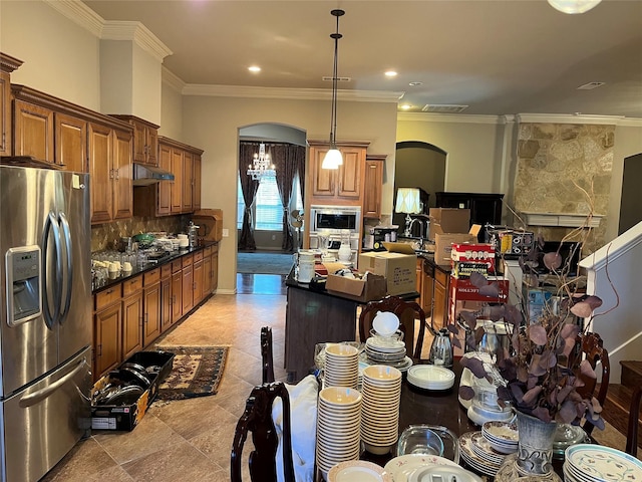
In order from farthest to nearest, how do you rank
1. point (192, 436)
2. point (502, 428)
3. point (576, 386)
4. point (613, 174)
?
point (613, 174) > point (192, 436) > point (502, 428) > point (576, 386)

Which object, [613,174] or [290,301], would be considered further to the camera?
[613,174]

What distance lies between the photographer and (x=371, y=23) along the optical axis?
427 centimetres

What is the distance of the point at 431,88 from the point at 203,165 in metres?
3.67

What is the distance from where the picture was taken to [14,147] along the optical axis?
2910 mm

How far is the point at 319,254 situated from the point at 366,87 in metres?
3.22

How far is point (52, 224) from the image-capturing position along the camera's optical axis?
258 centimetres

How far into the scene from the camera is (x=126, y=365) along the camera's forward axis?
3725 mm

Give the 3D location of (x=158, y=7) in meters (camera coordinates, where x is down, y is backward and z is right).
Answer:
(-2.06, -4.05, -1.43)

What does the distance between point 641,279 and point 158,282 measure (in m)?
4.53

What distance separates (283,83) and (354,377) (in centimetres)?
569

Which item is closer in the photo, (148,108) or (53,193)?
(53,193)

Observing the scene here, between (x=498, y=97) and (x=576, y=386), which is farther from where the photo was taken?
(x=498, y=97)

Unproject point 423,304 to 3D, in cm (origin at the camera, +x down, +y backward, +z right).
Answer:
(89, -636, 143)

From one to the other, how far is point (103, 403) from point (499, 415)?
9.22ft

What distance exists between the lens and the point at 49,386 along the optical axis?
2.62 m

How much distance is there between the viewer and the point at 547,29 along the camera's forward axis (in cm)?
425

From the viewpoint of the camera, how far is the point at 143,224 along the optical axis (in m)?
5.87

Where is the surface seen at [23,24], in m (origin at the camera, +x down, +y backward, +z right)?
(-1.64, -3.48, -2.26)

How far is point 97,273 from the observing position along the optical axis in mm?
3842

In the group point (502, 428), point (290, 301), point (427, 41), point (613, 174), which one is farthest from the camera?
point (613, 174)

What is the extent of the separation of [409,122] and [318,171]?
2839 millimetres

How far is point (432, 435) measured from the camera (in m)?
1.55
